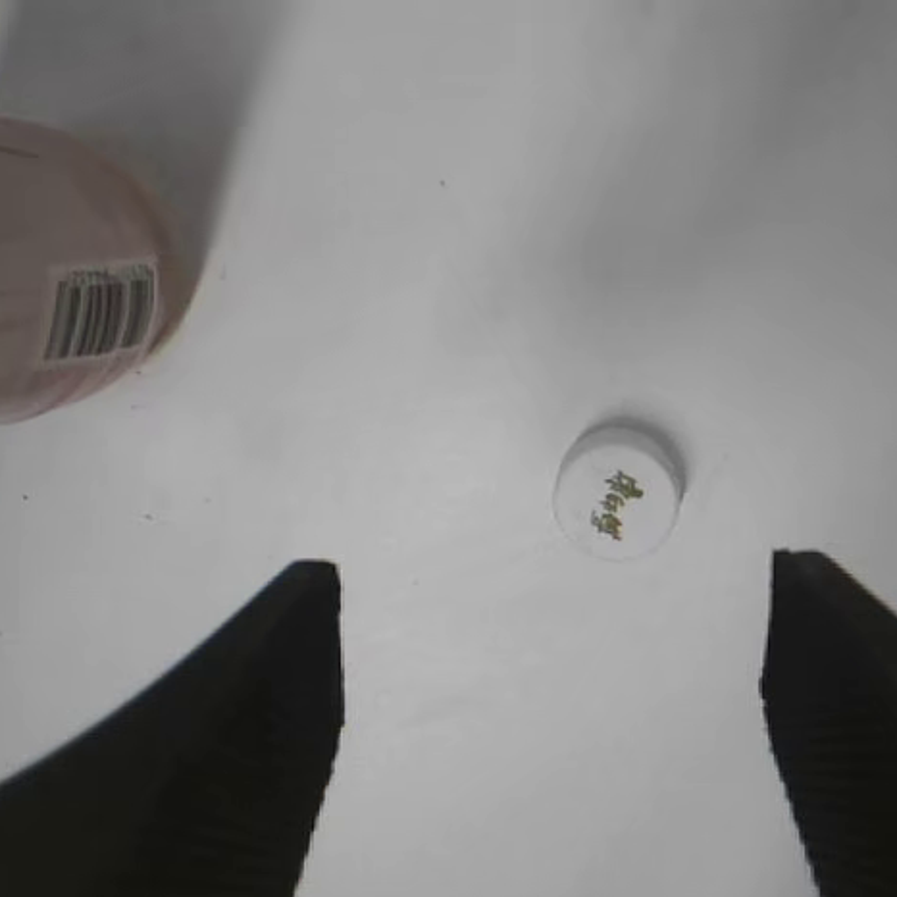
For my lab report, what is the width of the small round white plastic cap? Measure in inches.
The small round white plastic cap measures 1.0 inches across.
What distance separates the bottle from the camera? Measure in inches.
The range from the camera to the bottle is 6.6 inches.
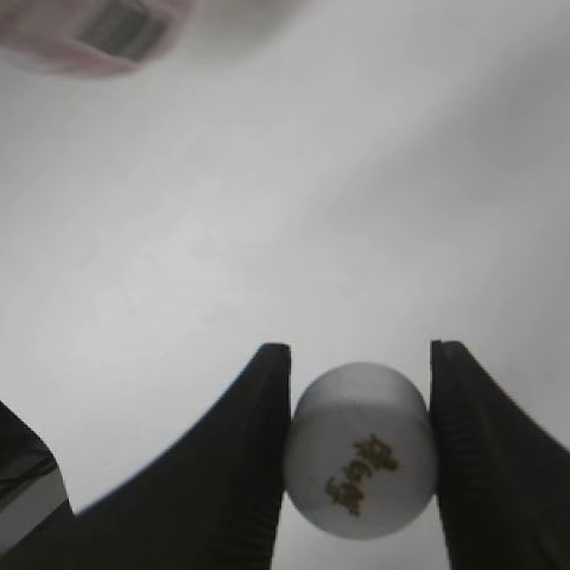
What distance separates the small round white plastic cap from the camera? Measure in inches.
The range from the camera to the small round white plastic cap is 4.1 inches.
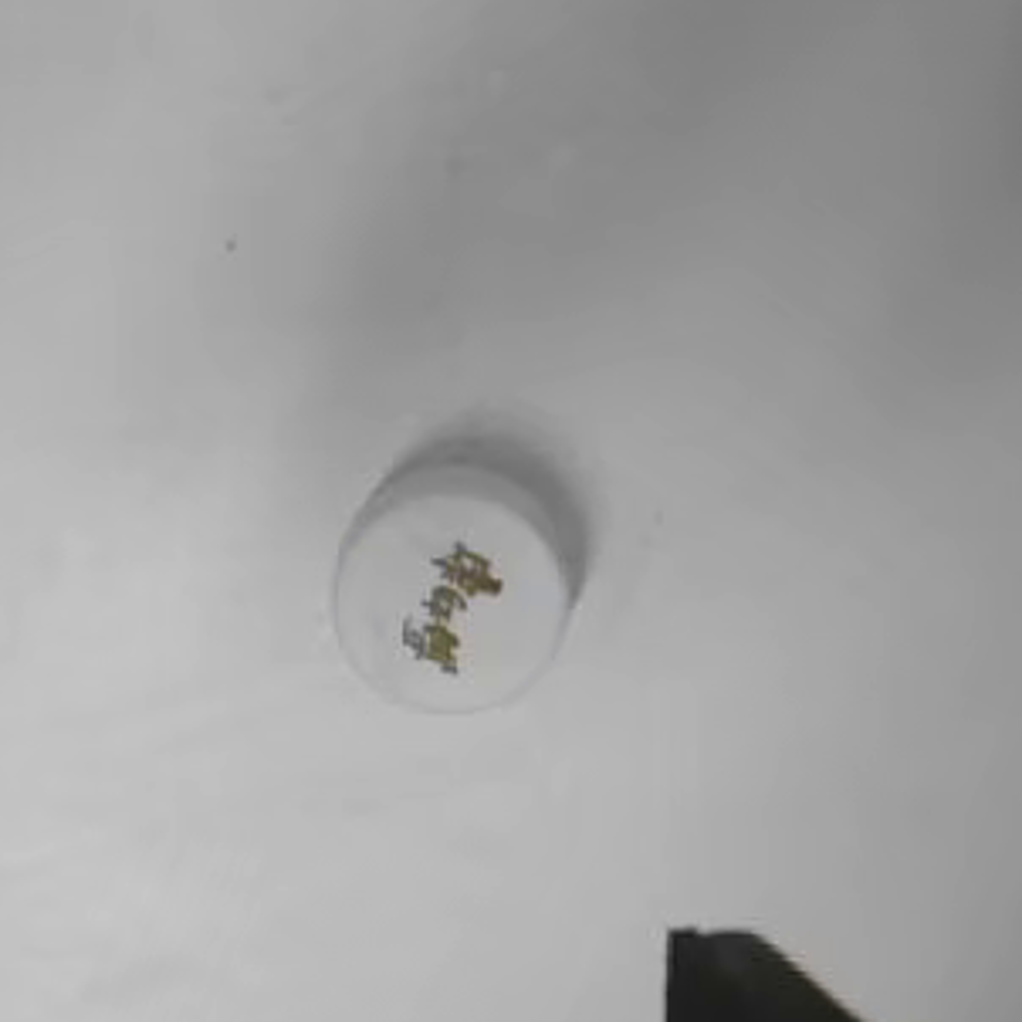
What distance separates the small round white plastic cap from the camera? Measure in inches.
The range from the camera to the small round white plastic cap is 7.0 inches.
